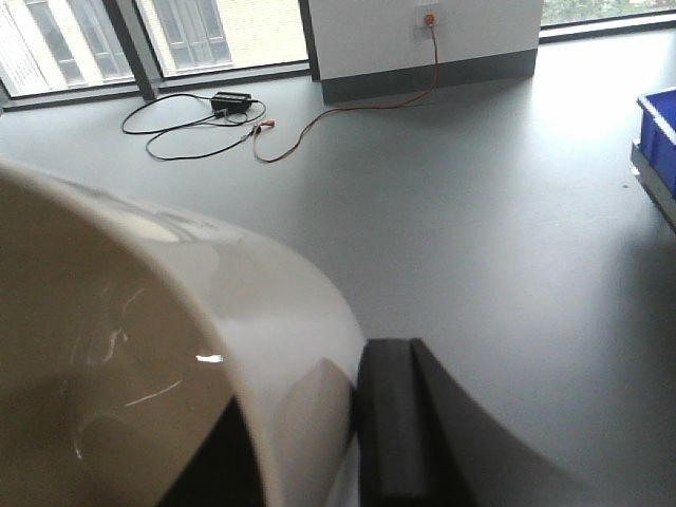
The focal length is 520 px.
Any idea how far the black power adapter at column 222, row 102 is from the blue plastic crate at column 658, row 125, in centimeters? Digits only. 169.9
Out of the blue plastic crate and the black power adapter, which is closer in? blue plastic crate
